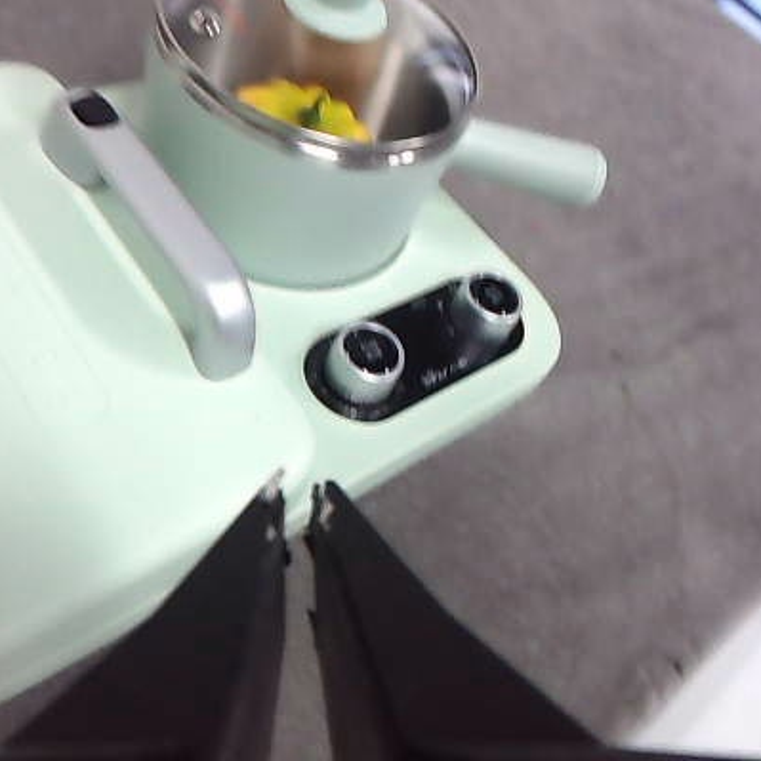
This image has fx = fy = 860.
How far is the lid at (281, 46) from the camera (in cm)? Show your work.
Actual size ≈ 15.3 cm
Edges: (156, 42), (469, 53)
Size in pixels = sqrt((469 - 156)^2 + (53 - 42)^2) = 313 px
Distance = focal length * actual size / size in pixels = 860 * 15.3 / 313 = 42.0 cm
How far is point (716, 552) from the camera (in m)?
0.46
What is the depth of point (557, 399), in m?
0.50
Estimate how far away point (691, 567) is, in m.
0.45
